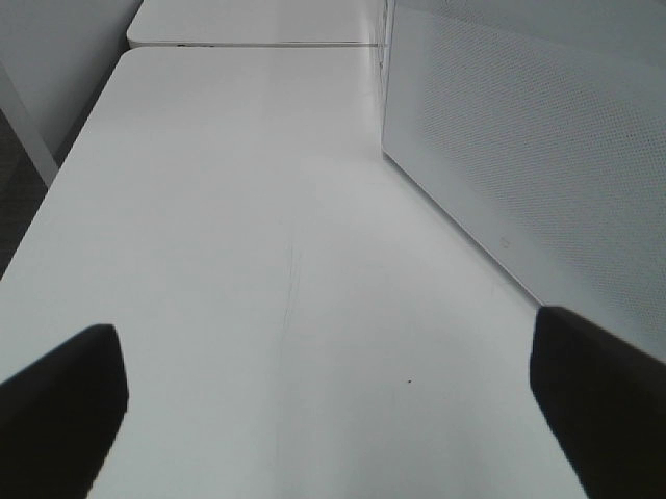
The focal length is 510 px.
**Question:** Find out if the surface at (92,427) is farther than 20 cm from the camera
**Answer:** No

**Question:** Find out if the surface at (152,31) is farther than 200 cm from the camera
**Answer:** No

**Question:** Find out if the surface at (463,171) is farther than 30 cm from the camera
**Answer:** Yes

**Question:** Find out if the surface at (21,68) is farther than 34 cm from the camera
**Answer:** Yes

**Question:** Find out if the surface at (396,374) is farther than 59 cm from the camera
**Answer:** No

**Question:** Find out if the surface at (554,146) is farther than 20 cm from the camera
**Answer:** Yes

